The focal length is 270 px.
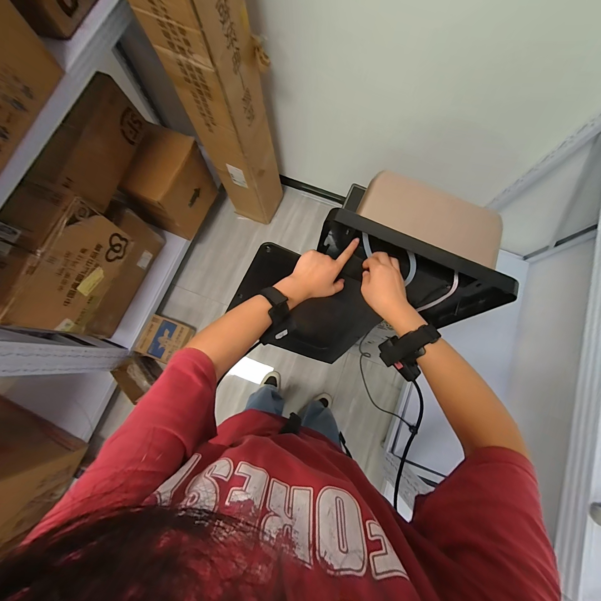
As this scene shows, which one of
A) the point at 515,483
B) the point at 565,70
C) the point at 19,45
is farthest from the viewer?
the point at 565,70

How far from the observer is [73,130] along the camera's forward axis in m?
0.847

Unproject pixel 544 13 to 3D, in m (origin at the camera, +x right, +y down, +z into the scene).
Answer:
(0.795, -0.935, 0.886)

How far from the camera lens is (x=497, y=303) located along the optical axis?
477 millimetres

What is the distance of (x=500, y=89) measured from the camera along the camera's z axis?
105.7 cm

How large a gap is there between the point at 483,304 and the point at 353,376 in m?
0.996

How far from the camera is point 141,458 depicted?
245 mm

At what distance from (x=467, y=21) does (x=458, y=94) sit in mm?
217

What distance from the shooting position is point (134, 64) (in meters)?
1.238

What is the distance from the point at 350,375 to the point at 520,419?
789 mm

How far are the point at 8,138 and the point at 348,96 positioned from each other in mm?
1235

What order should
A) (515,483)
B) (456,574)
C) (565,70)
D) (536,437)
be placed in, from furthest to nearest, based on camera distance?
1. (536,437)
2. (565,70)
3. (515,483)
4. (456,574)

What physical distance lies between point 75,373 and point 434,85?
1.900 meters

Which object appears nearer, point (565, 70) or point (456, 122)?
point (565, 70)

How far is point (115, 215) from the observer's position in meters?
1.129

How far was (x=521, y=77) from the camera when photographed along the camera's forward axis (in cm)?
100.7

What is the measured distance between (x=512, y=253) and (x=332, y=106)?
1.297 meters

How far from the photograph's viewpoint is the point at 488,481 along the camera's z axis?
27.4 centimetres

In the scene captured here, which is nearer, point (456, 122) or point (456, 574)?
point (456, 574)

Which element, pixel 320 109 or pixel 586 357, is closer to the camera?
pixel 586 357

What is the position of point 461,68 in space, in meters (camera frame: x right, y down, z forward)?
(0.629, -0.908, 1.063)

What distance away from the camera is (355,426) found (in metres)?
1.379

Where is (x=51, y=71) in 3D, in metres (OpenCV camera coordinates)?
(-0.568, -0.522, 0.621)
